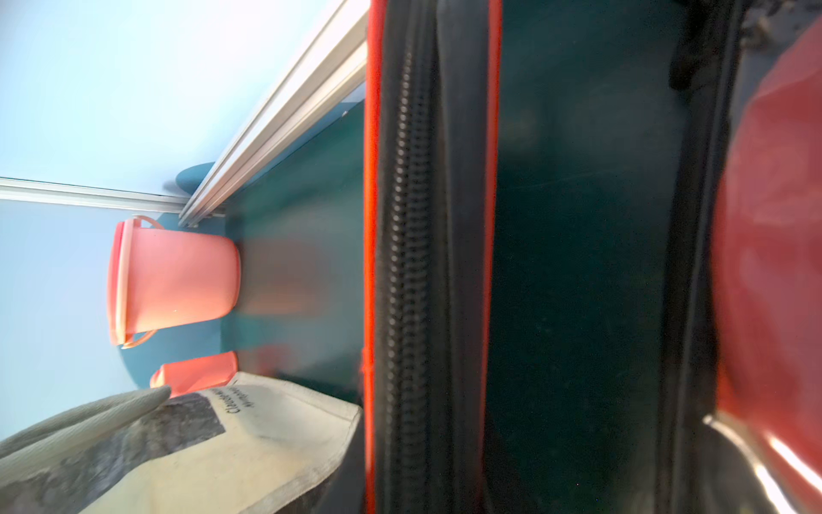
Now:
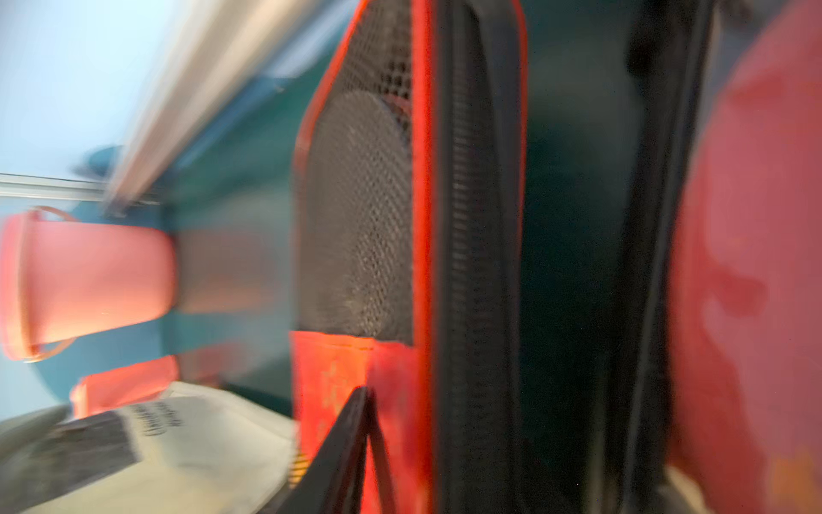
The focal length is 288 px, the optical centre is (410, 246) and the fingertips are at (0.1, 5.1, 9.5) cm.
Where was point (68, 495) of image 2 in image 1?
[175, 454]
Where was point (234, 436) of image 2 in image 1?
[298, 417]
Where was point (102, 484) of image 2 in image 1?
[199, 447]
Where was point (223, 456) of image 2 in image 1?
[291, 432]
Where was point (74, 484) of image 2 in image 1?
[178, 446]
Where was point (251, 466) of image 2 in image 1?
[316, 442]
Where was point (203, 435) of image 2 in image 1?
[272, 415]
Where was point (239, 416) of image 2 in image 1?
[300, 402]
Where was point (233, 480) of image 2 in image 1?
[302, 452]
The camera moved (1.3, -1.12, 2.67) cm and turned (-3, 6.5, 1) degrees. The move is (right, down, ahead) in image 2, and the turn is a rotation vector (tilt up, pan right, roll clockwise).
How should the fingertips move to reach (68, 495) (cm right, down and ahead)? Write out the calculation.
In image 1: (175, 454)
Lens distortion: small
Without the rotation = (175, 454) rotated by (3, -6.5, -1) degrees = (130, 457)
Shift in x = 130 − 68 = 62 px
Pixels from centre = 130 − 410 = -280 px
Depth = (focal length × move right − pixels from centre × move ahead) / shift = (288 × 1.3 − (-280) × 2.67) / 62 = (374.4 − (-747.6)) / 62 = 1122 / 62 = 18.1 cm
Right of the camera ≈ -21.4 cm
Down from the camera ≈ 14.6 cm
Offset = (right, down, depth) − fingertips = (-21.4, 14.6, 18.1) − (0.1, 5.1, 9.5) = (-21.5, 9.5, 8.6) cm
Between the fingers? no
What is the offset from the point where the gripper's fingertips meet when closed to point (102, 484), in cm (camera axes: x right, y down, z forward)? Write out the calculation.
In image 1: (199, 447)
Lens distortion: small
Without the rotation = (199, 447) rotated by (3, -6.5, -1) degrees = (157, 447)
Shift in x = 157 − 102 = 55 px
Pixels from centre = 157 − 410 = -253 px
Depth = (focal length × move right − pixels from centre × move ahead) / shift = (288 × 1.3 − (-253) × 2.67) / 55 = (374.4 − (-675.51)) / 55 = 1049.91 / 55 = 19.1 cm
Right of the camera ≈ -20.4 cm
Down from the camera ≈ 14.7 cm
Offset = (right, down, depth) − fingertips = (-20.4, 14.7, 19.1) − (0.1, 5.1, 9.5) = (-20.5, 9.6, 9.6) cm
Between the fingers? no
